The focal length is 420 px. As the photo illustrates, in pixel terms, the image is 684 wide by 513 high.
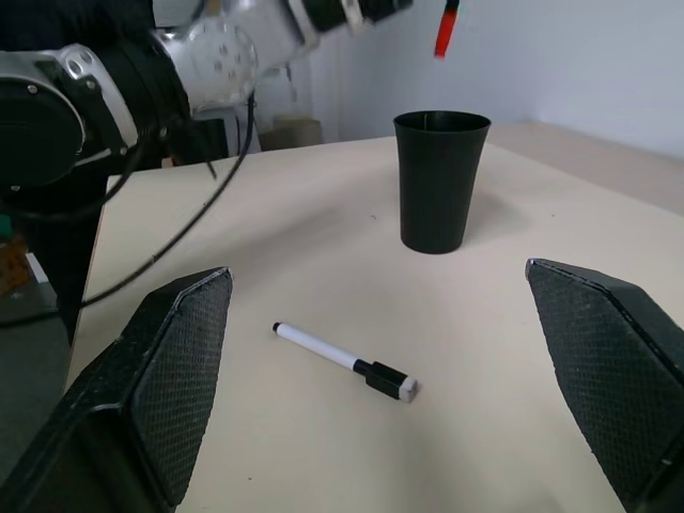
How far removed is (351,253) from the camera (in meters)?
0.39

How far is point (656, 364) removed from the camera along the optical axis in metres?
0.06

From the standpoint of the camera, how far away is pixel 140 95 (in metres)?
0.25

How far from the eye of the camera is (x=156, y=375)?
0.205 ft

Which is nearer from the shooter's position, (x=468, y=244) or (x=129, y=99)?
(x=129, y=99)

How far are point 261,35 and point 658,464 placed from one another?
29.2 centimetres

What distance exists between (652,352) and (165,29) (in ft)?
0.99

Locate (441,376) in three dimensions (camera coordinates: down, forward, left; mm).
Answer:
(73, 255, -63)

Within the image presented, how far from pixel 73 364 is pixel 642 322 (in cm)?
31.4

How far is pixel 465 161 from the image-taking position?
0.34 meters

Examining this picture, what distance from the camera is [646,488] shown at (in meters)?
0.06

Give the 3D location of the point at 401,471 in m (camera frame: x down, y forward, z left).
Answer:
(0.105, 0.203, -0.031)

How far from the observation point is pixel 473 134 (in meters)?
0.33

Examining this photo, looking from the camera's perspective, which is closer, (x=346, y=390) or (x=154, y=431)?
(x=154, y=431)

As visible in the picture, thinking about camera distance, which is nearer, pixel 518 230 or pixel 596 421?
pixel 596 421

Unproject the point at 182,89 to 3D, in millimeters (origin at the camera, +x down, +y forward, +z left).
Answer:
(-107, 267, 99)

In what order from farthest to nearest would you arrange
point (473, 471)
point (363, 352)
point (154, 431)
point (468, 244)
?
1. point (468, 244)
2. point (363, 352)
3. point (473, 471)
4. point (154, 431)

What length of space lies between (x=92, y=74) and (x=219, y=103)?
0.08 meters

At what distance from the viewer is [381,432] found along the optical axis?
0.731ft

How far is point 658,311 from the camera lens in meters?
0.07

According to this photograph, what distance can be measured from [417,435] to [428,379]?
4.0 centimetres

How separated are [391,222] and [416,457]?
26.8 centimetres

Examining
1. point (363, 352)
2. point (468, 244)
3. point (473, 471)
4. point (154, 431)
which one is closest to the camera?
point (154, 431)
